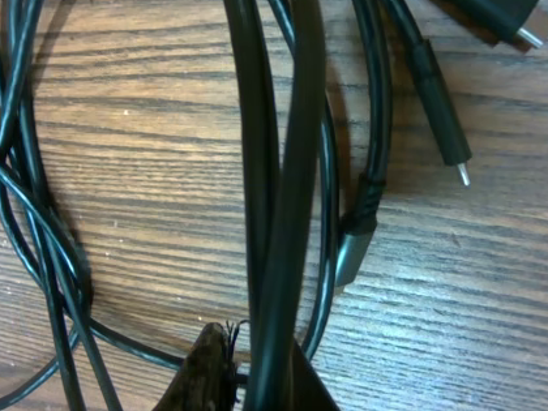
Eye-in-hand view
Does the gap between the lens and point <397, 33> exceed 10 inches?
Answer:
no
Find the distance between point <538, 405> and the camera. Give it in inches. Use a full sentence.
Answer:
The camera sees point <538, 405> at a depth of 5.1 inches.
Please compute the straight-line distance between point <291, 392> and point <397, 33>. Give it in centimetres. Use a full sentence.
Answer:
The 3D distance between point <291, 392> and point <397, 33> comes to 8.7 centimetres.
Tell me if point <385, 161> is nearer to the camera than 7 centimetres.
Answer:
no
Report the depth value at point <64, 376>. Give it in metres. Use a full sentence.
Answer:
Along the camera's viewing axis, point <64, 376> is 0.173 metres out.
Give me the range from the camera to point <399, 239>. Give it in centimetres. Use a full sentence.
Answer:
From the viewpoint of this photo, point <399, 239> is 12.4 centimetres away.
